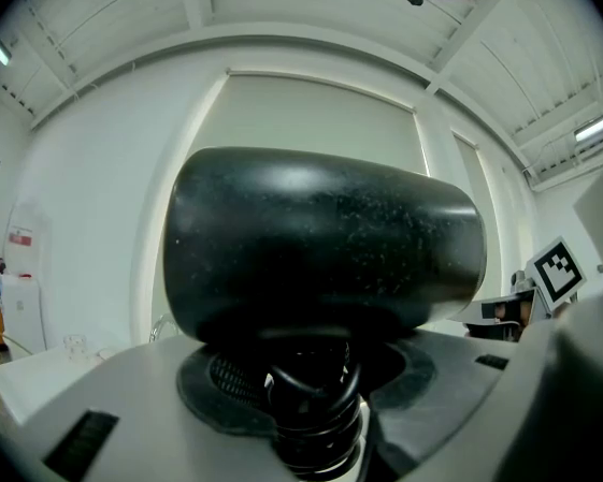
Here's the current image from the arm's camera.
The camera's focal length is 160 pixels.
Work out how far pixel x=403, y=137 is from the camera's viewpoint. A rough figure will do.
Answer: 39 in
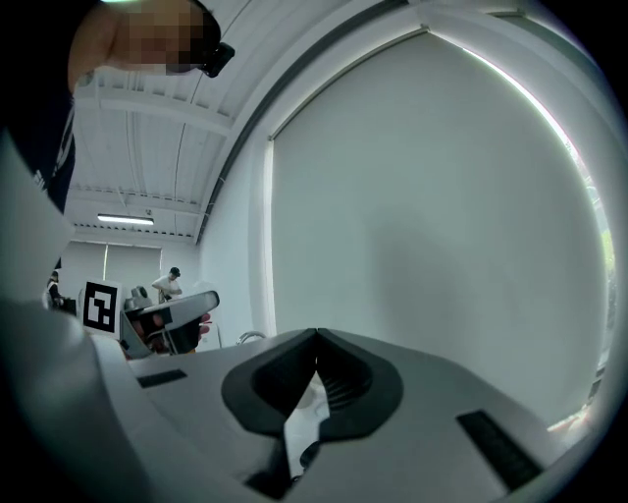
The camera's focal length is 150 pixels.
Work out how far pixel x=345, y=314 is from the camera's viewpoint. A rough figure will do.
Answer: 22 in
